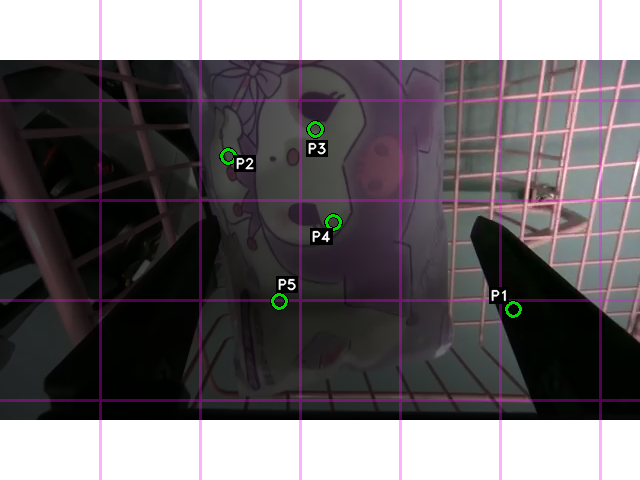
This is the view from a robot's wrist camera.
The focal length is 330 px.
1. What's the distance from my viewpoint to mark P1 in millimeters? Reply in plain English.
Approximately 107 millimetres.
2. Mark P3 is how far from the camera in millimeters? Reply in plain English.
Maybe 103 millimetres.
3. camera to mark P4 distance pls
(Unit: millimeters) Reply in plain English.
Around 111 millimetres.
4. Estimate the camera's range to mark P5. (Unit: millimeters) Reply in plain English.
It's about 120 millimetres away.
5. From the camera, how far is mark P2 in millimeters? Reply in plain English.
Its depth is about 110 millimetres.
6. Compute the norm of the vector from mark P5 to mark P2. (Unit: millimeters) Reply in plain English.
The distance is about 54 millimetres.
